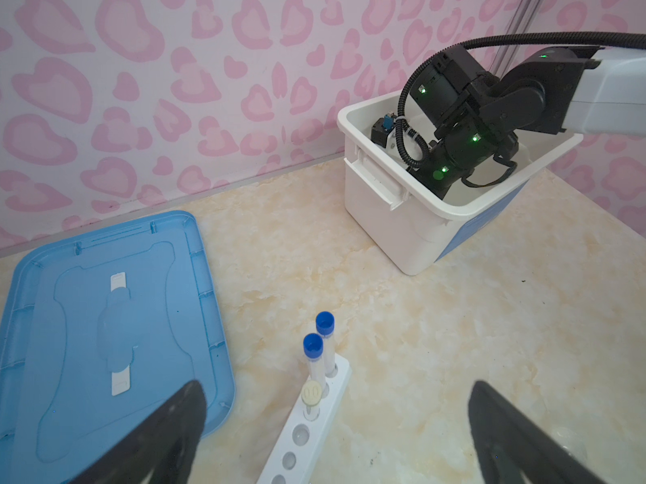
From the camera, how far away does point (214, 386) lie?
33.3 centimetres

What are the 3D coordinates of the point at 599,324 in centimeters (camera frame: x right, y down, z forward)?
(43.3, 12.0, 40.6)

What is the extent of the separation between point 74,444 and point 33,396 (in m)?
0.079

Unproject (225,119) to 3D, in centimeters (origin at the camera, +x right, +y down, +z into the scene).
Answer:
(-17.2, -20.2, 48.6)

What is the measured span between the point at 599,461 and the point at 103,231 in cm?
73.8

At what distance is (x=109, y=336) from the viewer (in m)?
0.364

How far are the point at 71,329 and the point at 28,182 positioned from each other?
22.3 cm

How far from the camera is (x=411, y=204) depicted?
1.115ft

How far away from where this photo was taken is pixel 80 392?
0.325 metres

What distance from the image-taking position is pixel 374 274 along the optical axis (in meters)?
0.441

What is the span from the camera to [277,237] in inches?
18.82

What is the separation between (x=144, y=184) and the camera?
49.8 centimetres

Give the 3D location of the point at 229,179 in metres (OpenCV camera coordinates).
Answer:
(-0.193, -0.121, 0.571)

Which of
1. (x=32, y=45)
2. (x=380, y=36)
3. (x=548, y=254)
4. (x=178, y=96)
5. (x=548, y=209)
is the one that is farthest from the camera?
(x=548, y=209)

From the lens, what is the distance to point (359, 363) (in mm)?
361

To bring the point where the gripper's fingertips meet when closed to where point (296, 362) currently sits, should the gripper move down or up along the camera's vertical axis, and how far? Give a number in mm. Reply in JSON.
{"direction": "down", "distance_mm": 98}

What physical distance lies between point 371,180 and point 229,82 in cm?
28.9

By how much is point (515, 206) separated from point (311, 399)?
57.1cm

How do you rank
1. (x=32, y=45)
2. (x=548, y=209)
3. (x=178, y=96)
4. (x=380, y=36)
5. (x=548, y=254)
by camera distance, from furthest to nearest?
(x=548, y=209)
(x=380, y=36)
(x=548, y=254)
(x=178, y=96)
(x=32, y=45)

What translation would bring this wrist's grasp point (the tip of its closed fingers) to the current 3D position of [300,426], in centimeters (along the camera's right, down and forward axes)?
(-2.6, 12.7, 18.7)

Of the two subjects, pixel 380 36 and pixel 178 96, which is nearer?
pixel 178 96

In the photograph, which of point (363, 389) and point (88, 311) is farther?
point (88, 311)

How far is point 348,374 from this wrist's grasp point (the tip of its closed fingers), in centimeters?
25.4

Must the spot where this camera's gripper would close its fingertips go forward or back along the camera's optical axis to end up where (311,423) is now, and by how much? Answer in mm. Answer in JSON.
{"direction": "forward", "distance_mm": 185}

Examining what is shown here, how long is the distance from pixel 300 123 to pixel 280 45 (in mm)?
136

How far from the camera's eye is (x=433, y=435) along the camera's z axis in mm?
317

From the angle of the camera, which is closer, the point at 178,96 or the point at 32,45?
the point at 32,45
